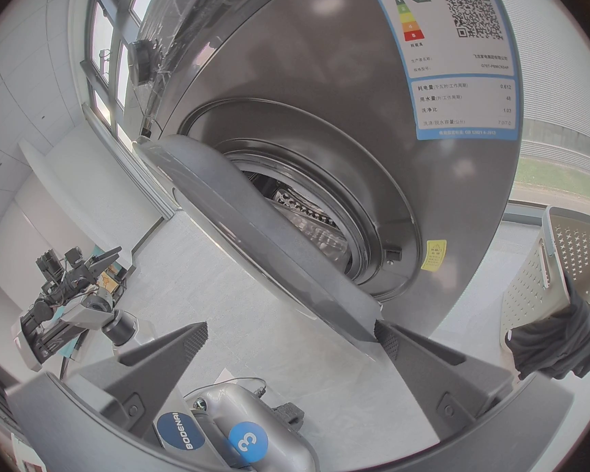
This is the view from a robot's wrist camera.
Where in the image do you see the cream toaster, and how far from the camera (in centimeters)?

There isn't a cream toaster in this view.

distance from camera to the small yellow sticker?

It's roughly 15.1 centimetres from the lens.

